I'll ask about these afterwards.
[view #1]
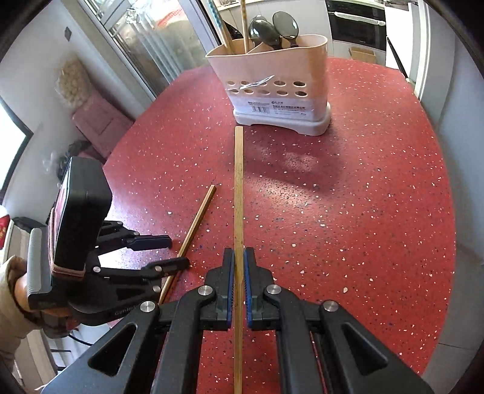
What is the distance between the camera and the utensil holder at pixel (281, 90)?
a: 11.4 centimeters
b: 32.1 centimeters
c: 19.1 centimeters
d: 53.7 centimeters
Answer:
c
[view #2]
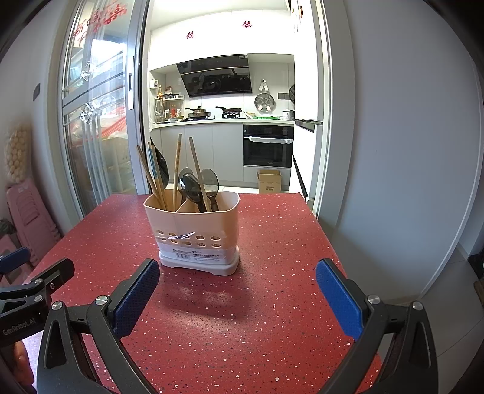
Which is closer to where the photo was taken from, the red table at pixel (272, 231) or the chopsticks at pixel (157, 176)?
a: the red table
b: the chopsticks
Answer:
b
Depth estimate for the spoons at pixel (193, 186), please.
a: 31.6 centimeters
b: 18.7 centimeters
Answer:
a
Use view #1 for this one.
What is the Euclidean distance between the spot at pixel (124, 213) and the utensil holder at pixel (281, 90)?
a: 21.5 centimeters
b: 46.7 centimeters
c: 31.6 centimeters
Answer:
c
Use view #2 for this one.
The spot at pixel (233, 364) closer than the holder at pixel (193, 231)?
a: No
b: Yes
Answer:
b
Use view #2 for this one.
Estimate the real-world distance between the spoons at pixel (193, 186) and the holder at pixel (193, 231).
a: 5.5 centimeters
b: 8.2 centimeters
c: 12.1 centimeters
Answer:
b
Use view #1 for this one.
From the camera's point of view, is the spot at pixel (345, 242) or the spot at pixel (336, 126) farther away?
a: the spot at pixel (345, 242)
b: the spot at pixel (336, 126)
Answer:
b
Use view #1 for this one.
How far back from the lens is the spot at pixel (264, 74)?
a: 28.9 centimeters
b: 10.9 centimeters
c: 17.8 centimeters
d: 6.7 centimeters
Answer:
c
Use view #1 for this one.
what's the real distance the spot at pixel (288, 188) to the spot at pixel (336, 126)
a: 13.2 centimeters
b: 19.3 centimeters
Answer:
a
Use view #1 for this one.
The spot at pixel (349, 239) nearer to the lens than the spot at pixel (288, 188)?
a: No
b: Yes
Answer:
b
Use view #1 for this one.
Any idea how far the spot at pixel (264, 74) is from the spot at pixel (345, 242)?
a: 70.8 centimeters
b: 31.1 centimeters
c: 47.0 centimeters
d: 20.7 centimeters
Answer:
d
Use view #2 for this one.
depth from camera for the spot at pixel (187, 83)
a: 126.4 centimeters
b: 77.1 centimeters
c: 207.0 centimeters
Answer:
c
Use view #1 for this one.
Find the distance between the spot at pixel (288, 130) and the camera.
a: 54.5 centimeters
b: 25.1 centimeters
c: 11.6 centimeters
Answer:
b
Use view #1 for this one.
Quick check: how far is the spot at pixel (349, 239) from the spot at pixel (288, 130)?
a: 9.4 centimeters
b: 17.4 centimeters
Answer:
b
